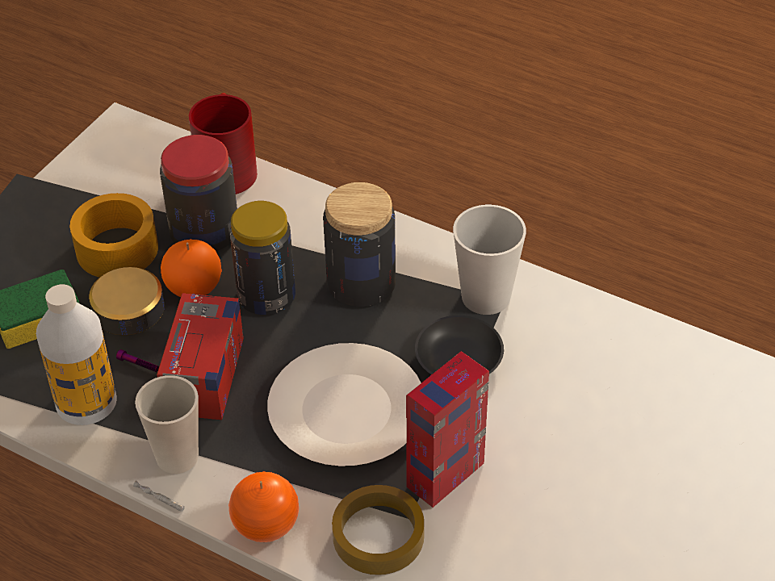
**Question:** How far is the cup located at (x=488, y=270) from me, looking through this camera?
A. 11.5 ft
B. 5.7 ft
**Answer:** B. 5.7 ft

**Question:** How far is the can located at (x=127, y=300) from me, looking through this camera?
A. 5.8 ft
B. 3.4 ft
C. 2.0 ft
D. 1.2 ft
**Answer:** A. 5.8 ft

**Question:** How far is point (x=612, y=482) from me, looking through this camera?
A. 2.4 ft
B. 5.4 ft
**Answer:** B. 5.4 ft

